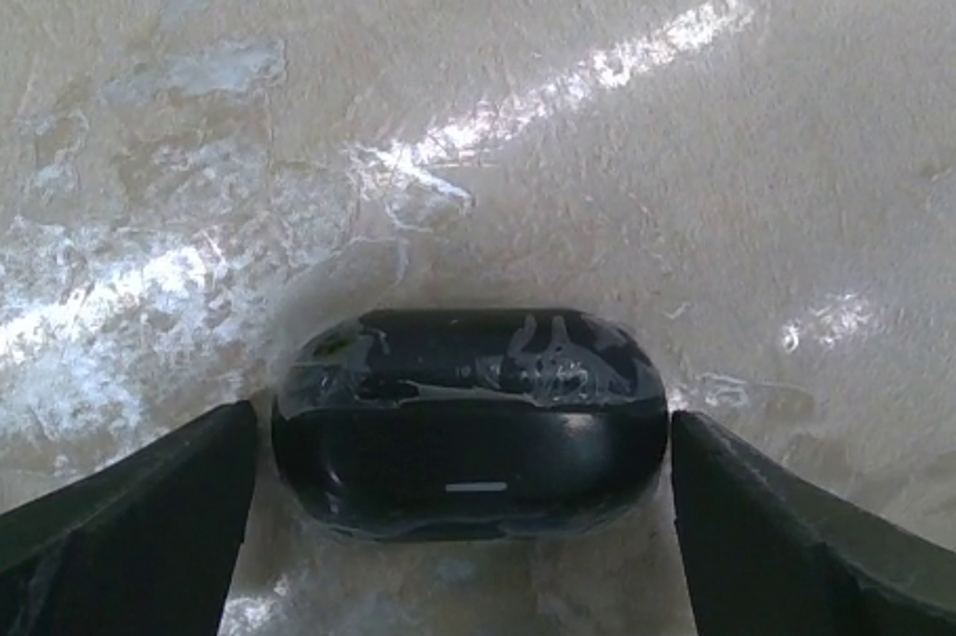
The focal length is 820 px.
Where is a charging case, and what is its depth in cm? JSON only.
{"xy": [472, 420], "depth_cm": 13.1}
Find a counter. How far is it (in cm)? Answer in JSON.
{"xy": [662, 30], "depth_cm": 15.4}
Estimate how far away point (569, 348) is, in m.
0.136
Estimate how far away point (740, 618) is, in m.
0.103
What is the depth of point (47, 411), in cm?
14.9
